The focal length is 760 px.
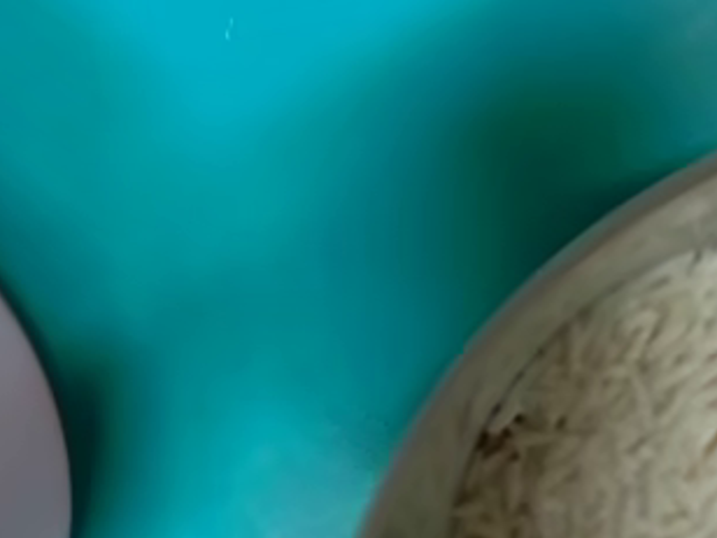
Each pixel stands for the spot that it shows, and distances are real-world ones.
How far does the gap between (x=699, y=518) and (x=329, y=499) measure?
0.054 meters

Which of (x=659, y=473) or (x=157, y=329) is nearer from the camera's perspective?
(x=659, y=473)

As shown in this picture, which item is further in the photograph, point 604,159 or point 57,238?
point 57,238

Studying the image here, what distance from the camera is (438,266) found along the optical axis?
107 millimetres

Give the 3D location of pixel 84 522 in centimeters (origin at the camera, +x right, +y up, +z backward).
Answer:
(-4.7, -4.4, -12.9)

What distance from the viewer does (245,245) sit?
114mm

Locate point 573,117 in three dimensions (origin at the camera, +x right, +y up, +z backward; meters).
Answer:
(0.028, 0.020, -0.099)

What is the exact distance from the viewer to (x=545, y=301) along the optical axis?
0.098 metres

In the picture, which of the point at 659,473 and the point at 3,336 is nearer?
the point at 659,473

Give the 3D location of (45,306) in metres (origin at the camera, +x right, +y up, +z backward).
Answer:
(-0.051, -0.006, -0.124)

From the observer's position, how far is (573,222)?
0.331ft

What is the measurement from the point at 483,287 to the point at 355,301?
19 mm

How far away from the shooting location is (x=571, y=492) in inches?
3.85

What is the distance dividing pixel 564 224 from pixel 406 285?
2.3 centimetres

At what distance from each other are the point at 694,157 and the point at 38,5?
96 mm

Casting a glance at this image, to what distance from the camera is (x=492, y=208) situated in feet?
0.339

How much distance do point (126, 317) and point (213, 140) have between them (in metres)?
0.032

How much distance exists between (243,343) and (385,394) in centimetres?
2.3

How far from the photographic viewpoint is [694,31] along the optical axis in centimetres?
9.4

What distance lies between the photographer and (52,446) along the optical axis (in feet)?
0.395

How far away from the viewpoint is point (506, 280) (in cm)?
10.4
